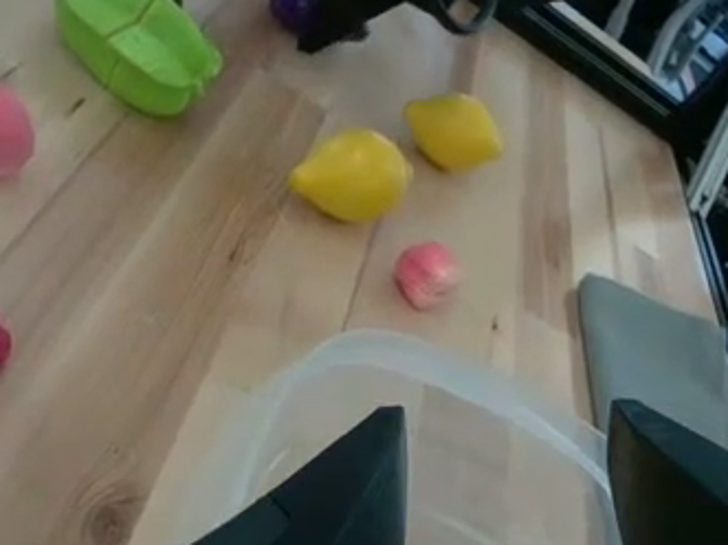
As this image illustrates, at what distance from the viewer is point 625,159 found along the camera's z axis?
60.6 cm

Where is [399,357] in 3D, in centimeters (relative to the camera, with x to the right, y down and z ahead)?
(1.5, 3.4, 28.3)

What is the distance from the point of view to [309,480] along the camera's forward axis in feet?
0.256

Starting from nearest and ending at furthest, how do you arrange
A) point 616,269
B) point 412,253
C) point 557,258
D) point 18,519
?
point 18,519 < point 412,253 < point 557,258 < point 616,269

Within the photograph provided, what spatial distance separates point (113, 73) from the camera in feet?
1.030

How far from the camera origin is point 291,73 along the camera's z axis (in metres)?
0.415

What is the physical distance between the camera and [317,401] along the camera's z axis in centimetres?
27.4

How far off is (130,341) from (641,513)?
201mm

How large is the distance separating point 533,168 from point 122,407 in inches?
13.75

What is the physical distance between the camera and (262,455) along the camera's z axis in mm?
247

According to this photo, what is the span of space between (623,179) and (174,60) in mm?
393

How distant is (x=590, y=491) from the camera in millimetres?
317

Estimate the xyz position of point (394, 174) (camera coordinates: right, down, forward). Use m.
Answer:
(0.015, -0.045, 0.337)

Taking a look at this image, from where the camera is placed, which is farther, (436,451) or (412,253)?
(412,253)

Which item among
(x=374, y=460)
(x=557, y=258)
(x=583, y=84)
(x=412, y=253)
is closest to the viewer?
(x=374, y=460)

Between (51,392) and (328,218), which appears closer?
(51,392)

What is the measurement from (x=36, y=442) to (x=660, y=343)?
0.337 m

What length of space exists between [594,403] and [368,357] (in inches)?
5.96

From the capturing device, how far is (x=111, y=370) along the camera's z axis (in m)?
0.241

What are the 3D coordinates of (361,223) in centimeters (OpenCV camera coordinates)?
(0.0, -2.4, 35.9)

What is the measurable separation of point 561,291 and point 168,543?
27.7cm

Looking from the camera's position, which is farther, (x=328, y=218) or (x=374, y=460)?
(x=328, y=218)

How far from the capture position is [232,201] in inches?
12.71
